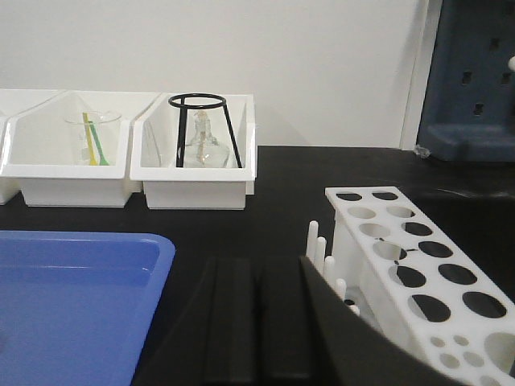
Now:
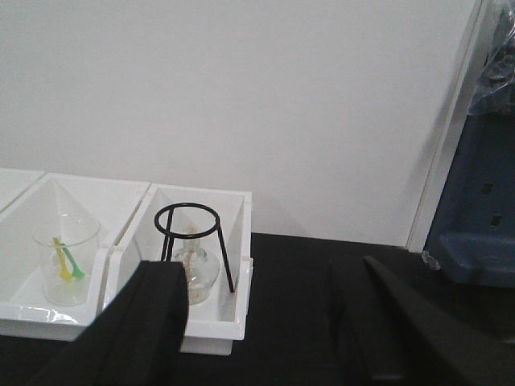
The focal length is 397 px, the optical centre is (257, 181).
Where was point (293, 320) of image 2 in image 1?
[298, 190]
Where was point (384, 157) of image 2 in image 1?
[371, 58]
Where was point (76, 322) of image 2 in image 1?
[108, 177]
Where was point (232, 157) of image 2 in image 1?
[233, 70]
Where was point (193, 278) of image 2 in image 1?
[206, 156]
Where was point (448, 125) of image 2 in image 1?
[426, 20]
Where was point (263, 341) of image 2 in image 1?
[272, 201]
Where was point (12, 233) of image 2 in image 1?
[43, 126]
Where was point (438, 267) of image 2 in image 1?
[428, 153]
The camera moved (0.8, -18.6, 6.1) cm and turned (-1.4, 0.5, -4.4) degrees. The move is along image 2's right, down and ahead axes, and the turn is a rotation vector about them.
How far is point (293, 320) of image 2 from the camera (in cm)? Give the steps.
Match in image 1: (298, 190)
Lens distortion: small
Without the rotation = (298, 190) rotated by (1.4, -0.5, 4.4) degrees = (294, 183)
Disparity in y = 183 - 320 = -137 px
Pixels from centre = 183 - 181 = 2 px
Depth = (focal length * move down - pixels from centre * move ahead) / disparity = (397 * (-18.6) - 2 * 6.1) / (-137) = (-7384.2 - 12.2) / (-137) = -7396.4 / (-137) = 54.0 cm
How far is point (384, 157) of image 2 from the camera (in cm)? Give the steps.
Match in image 1: (371, 58)
Lens distortion: small
Without the rotation = (371, 58) rotated by (1.4, -0.5, 4.4) degrees = (378, 57)
Disparity in y = 57 - 157 = -100 px
Pixels from centre = 57 - 181 = -124 px
Depth = (focal length * move down - pixels from centre * move ahead) / disparity = (397 * (-18.6) - (-124) * 6.1) / (-100) = (-7384.2 - (-756.4)) / (-100) = -6627.8 / (-100) = 66.3 cm
